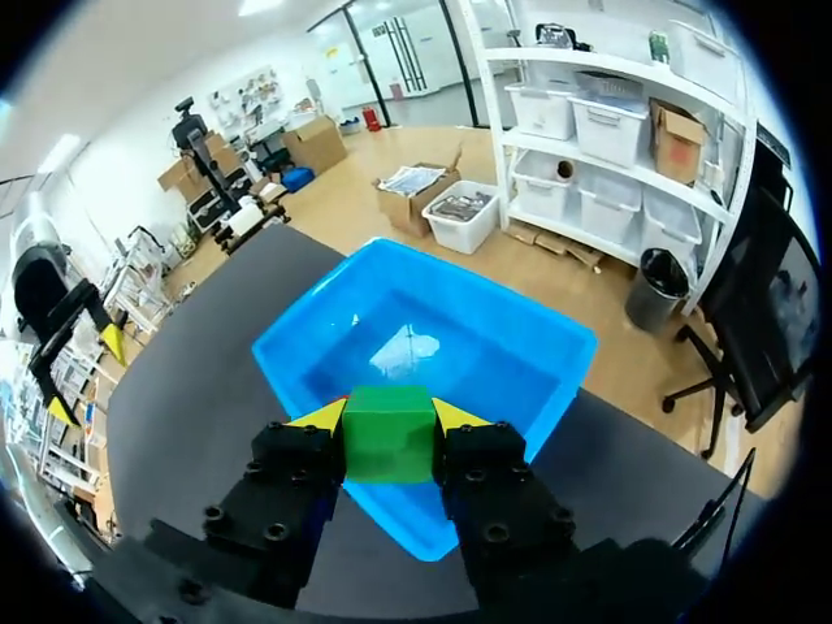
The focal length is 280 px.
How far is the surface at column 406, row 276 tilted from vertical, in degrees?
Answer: 4
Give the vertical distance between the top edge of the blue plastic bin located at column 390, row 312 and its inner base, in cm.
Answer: 7
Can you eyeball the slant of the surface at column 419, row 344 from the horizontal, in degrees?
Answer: 2
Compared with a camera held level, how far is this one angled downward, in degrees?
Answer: 51
